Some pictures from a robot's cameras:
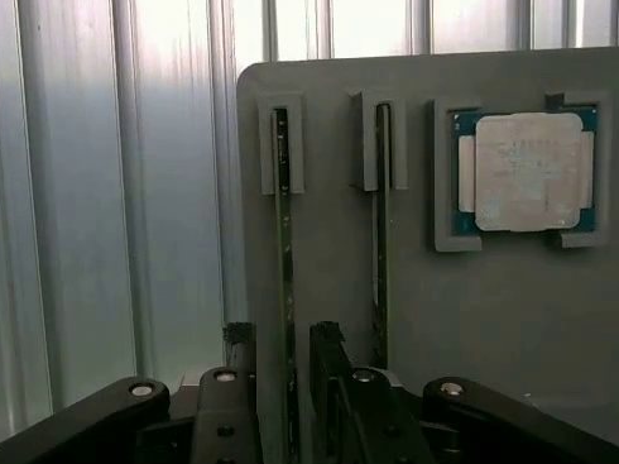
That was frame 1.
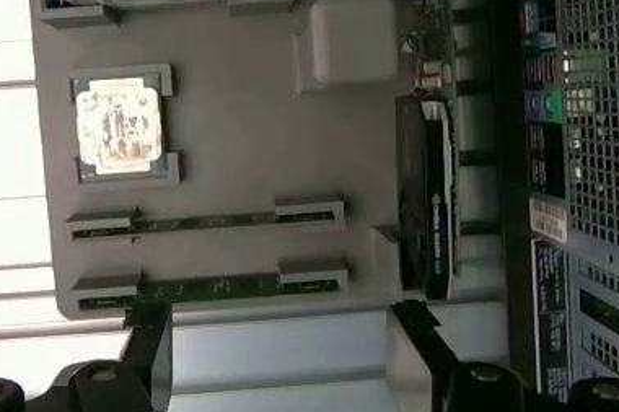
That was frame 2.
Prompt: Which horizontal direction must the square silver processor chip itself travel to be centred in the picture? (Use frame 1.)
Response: left

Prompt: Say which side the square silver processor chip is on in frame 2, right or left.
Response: left

